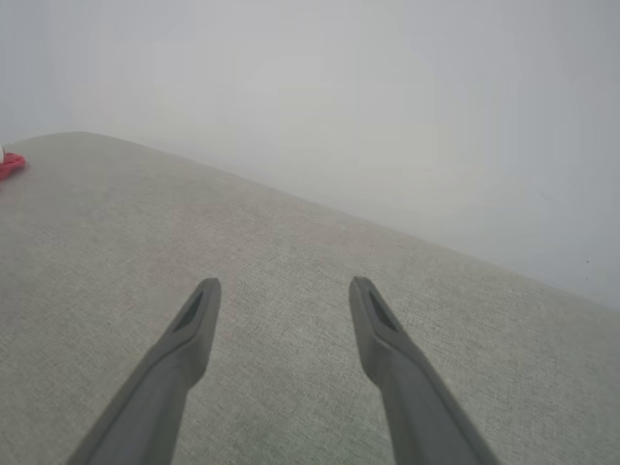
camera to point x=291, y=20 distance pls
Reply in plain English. Relative to the camera, point x=291, y=20 sits at a depth of 40.6 centimeters.
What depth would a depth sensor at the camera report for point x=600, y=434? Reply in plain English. From the lens, point x=600, y=434 is about 18.3 centimeters away.
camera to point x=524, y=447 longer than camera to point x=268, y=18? No
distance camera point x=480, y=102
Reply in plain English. Along the camera's viewing axis, point x=480, y=102 is 37.6 centimeters out.
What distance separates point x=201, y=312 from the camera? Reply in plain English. Point x=201, y=312 sits 8.5 centimeters from the camera.
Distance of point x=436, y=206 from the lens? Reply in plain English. The distance from the camera to point x=436, y=206 comes out to 45.7 centimeters.
